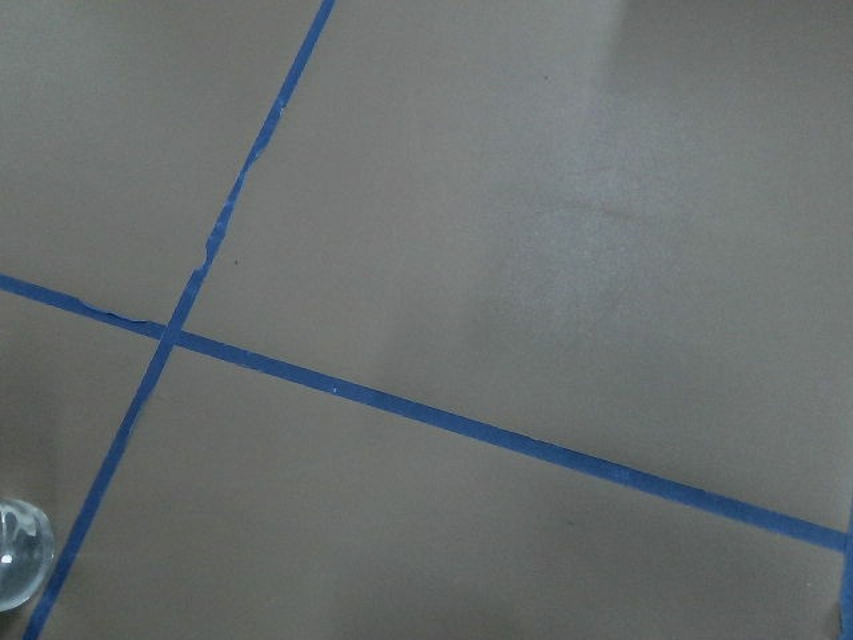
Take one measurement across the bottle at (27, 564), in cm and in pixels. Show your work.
True size ≈ 5.2 cm
Endpoints: (27, 503), (27, 599)
Size in the image = 599 − 503 = 96 px
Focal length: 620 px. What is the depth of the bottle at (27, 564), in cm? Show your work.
Depth = focal length × true size / size in the image = 620 × 5.2 / 96 = 33.6 cm
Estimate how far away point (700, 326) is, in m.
0.356
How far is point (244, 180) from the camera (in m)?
0.417
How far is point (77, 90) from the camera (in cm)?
45.7
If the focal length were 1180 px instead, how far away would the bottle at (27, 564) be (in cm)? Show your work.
Depth = focal length × true size / size in the image = 1180 × 5.2 / 96 = 63.9 cm
